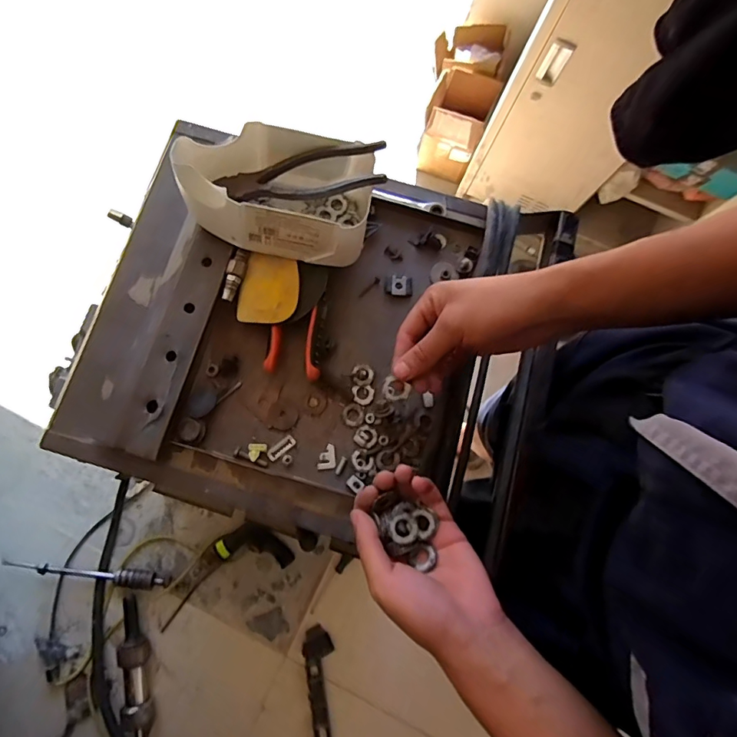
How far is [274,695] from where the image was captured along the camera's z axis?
1.220 m

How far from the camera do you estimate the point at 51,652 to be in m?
1.171

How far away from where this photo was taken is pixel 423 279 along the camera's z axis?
512 millimetres

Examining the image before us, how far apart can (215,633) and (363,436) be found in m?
1.058

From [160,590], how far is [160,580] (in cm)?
2.5

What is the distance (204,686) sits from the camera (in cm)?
121.4

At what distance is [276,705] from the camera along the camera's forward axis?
1.213m

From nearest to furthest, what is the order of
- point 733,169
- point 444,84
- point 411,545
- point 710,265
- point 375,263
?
1. point 710,265
2. point 411,545
3. point 375,263
4. point 733,169
5. point 444,84

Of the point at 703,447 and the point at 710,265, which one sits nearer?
the point at 703,447

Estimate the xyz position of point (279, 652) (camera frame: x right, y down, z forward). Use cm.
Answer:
(-23.6, 71.9, 124.0)

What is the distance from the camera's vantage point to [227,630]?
1.240 meters

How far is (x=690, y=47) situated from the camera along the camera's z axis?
0.624m

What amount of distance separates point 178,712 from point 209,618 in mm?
217

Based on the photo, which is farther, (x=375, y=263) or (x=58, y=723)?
(x=58, y=723)

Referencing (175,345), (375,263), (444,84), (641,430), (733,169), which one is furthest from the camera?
(444,84)

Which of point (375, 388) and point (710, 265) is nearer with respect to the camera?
point (710, 265)

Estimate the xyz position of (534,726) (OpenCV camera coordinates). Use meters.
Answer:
(0.099, 0.218, 0.314)

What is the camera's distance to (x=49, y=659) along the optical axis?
116.3 cm

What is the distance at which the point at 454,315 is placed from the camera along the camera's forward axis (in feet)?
1.182

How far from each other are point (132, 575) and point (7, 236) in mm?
1427

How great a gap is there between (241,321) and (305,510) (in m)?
0.194

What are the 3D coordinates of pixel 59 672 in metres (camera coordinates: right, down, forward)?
(-0.778, 0.756, 1.168)

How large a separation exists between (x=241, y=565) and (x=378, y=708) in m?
0.486
